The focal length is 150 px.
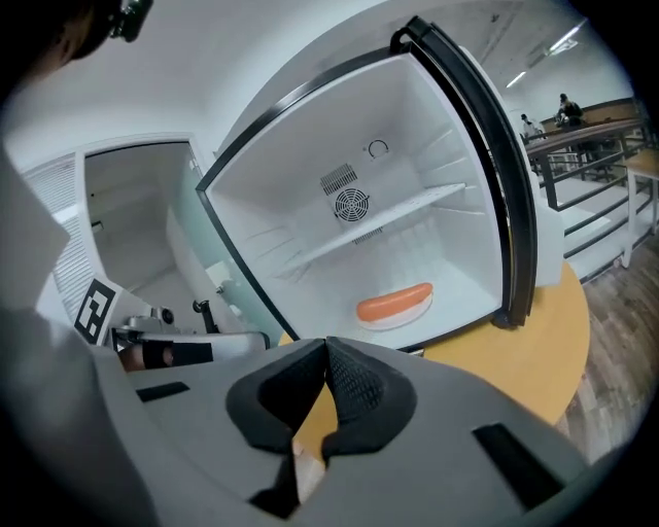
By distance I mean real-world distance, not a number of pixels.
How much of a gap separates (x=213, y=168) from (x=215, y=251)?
1.348m

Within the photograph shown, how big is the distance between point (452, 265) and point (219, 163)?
1.706ft

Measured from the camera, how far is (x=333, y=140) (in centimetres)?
26.3

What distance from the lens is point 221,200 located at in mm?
231

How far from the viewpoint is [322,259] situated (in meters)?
0.445

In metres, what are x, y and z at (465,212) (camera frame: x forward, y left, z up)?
(0.198, -0.223, 0.078)

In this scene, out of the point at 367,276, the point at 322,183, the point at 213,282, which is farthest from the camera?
the point at 213,282

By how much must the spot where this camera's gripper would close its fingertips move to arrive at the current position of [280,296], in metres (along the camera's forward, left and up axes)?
(0.174, 0.082, -0.015)

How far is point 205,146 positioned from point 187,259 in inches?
48.05

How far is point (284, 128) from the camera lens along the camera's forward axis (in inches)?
6.81

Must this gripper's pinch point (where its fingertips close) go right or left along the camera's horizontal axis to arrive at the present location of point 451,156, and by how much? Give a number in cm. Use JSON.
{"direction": "right", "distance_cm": 18.3}

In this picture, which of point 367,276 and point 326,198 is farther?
point 367,276

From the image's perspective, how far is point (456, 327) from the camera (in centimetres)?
21.2

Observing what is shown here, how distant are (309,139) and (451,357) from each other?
1.496 feet

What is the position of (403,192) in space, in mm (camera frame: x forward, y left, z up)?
(332, -178, 161)

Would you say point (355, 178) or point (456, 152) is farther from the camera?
point (355, 178)

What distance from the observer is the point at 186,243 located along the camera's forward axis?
53.12 inches

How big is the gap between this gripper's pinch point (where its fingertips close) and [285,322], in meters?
0.196

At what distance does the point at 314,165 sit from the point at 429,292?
1.292 feet

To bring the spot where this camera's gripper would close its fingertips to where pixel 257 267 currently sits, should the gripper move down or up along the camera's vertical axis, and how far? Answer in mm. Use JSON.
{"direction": "up", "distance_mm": 42}

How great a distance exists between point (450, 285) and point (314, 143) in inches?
15.79

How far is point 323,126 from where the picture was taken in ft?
0.669

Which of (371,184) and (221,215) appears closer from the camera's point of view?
(221,215)

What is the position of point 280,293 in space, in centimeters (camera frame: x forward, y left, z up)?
(28.3, 9.0, -6.3)

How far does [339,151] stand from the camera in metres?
0.323

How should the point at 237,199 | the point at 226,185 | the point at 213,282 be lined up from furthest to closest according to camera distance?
the point at 213,282 > the point at 237,199 > the point at 226,185

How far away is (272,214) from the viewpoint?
37.1 cm
